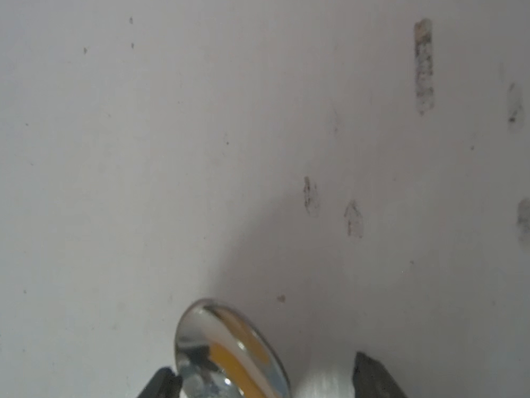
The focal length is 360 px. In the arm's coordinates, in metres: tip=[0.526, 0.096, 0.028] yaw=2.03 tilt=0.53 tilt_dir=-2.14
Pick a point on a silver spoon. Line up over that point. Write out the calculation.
Silver spoon: at (233, 360)
Spot straight below the gripper: (256, 373)
Gap right in the image: about -0.007 m
Gap up in the image: about 0.002 m
Image right, in the arm's axes = (cos(yaw), sin(yaw)) = (cos(2.03), sin(2.03)) = (-0.443, 0.896)
Image up, in the arm's axes = (-sin(yaw), cos(yaw)) = (-0.896, -0.443)
Move = gap right * image right + gap up * image up = -0.007 * (-0.443, 0.896) + 0.002 * (-0.896, -0.443) = (0.001, -0.007) m
New position = tip + move = (0.526, 0.096) + (0.001, -0.007) = (0.527, 0.089) m
Distance to move = sqrt(0.001^2 + (-0.007)^2) = 0.007 m
Lined up before moving (within 0.02 m)? 0.007 < 0.02, so yes
